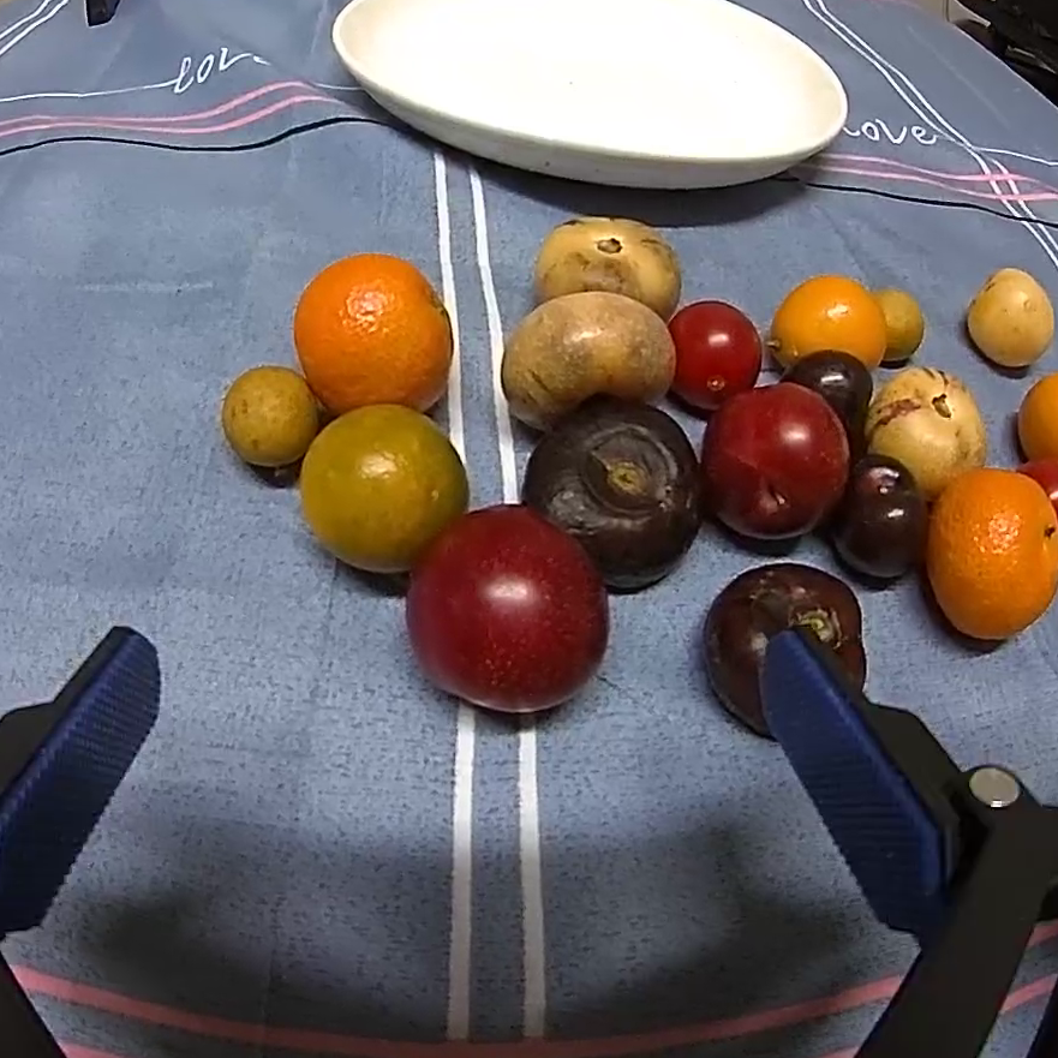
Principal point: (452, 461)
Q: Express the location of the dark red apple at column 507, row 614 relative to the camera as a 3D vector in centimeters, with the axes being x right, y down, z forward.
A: (0.9, 3.5, 13.0)
